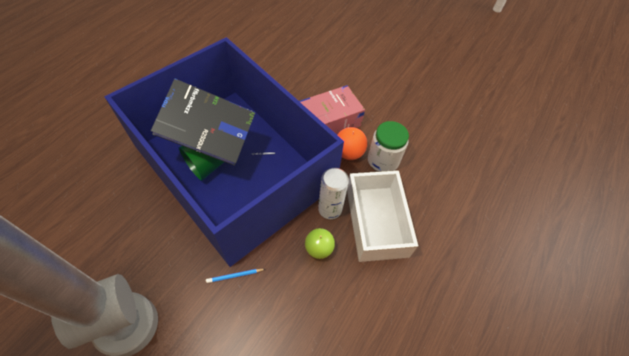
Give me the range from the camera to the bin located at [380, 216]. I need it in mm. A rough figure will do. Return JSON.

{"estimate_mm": 826}

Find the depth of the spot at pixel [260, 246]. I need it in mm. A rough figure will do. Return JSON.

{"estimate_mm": 782}

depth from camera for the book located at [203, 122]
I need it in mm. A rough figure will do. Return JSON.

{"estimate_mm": 751}

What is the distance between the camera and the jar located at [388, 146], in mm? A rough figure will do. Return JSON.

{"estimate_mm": 806}

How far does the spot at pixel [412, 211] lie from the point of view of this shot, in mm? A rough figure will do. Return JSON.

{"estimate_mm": 841}

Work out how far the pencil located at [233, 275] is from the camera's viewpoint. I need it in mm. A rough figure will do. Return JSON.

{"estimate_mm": 740}

